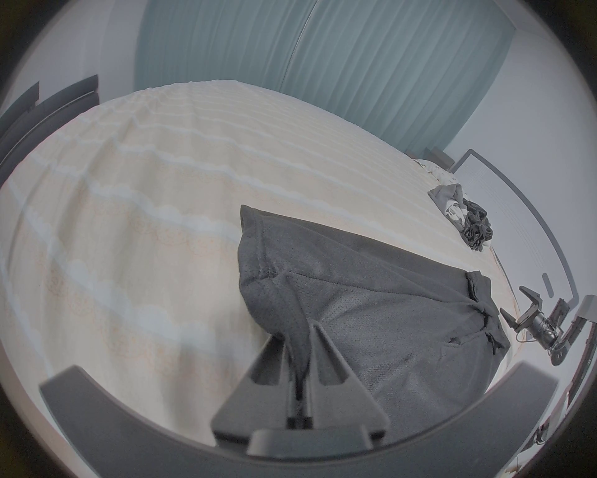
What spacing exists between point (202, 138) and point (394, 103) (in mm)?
1614

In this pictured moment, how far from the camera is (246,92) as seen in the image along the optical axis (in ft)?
1.699

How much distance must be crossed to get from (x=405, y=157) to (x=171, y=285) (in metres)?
1.297

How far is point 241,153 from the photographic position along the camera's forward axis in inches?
7.72

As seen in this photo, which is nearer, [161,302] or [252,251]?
[161,302]

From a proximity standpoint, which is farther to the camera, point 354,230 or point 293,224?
point 354,230

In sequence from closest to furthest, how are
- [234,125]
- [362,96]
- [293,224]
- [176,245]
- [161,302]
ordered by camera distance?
[161,302] → [176,245] → [293,224] → [234,125] → [362,96]

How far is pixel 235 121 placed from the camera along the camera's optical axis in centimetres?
25.8

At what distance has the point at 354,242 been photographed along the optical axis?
6.65 inches

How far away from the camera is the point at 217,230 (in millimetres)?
118

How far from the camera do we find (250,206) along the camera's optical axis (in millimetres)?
147

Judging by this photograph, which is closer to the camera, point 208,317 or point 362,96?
point 208,317

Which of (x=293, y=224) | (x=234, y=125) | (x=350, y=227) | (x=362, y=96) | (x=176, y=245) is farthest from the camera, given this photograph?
(x=362, y=96)

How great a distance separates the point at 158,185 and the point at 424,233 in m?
0.411

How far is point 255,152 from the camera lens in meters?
0.210

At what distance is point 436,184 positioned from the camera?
78.4 centimetres

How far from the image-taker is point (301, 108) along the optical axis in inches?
24.26

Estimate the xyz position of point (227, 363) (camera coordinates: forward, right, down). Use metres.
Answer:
(0.070, -0.038, 0.068)

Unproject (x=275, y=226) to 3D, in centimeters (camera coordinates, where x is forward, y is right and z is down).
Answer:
(13.7, -1.9, -1.1)

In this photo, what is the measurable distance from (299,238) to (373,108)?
1.574 meters

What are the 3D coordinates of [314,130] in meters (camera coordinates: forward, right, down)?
(0.399, 0.049, -0.304)

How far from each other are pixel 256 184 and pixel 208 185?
0.051m

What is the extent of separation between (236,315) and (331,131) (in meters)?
0.579
